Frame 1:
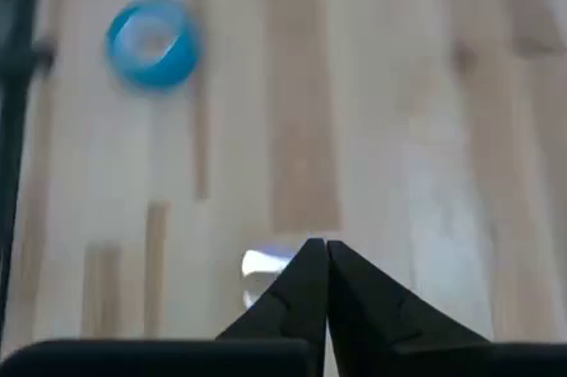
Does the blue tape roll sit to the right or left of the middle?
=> Left.
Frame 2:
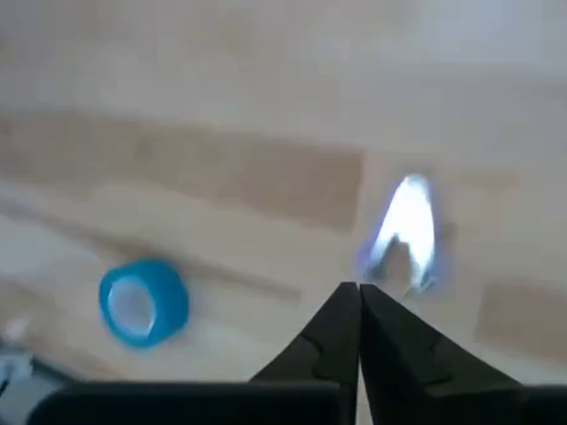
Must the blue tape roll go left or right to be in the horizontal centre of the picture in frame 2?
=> Right.
